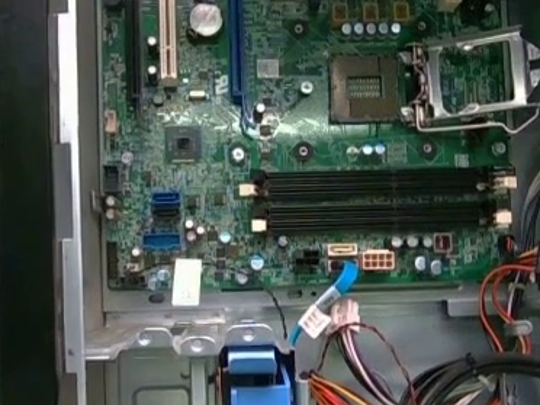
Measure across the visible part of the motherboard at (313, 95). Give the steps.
True span ~ 23.9 cm
Edges: (102, 99), (507, 92)
Span in the image = sqrt((507 - 102)**2 + (99 - 92)**2) = 405 px
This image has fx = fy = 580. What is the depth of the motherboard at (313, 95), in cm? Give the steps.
Depth = focal length * true span / span in the image = 580 * 23.9 / 405 = 34.2 cm
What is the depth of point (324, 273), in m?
0.34
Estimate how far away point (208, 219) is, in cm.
33.9
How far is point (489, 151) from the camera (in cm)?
34.2
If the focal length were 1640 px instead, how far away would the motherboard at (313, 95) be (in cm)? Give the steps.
Depth = focal length * true span / span in the image = 1640 * 23.9 / 405 = 96.8 cm
